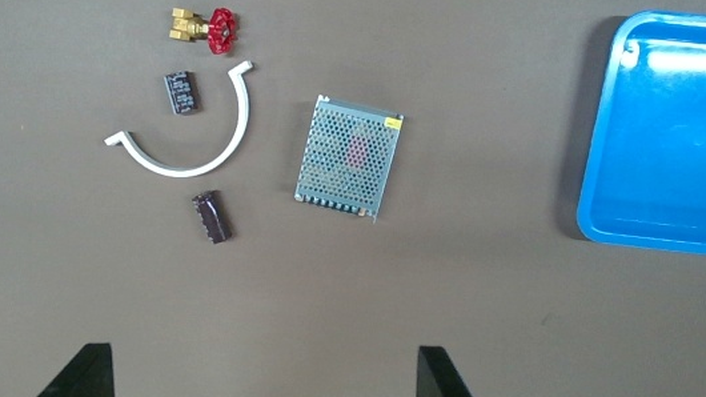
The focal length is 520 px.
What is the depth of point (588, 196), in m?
0.590
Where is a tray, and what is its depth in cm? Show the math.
Position in the image: (654, 133)
Endpoints: (638, 12), (638, 247)
Apparent size = 247 - 12 = 235 px
Real size ≈ 26.6 cm
Depth = focal length × real size / apparent size = 520 × 26.6 / 235 = 58.9 cm
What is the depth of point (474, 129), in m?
0.614
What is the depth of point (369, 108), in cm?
61.6
